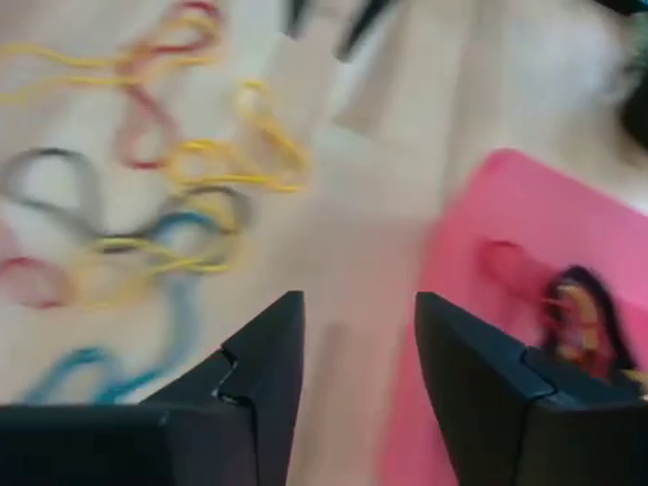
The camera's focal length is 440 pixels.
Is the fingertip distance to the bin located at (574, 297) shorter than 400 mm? Yes.
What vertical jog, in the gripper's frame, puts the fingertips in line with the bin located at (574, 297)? Down: 77 mm.
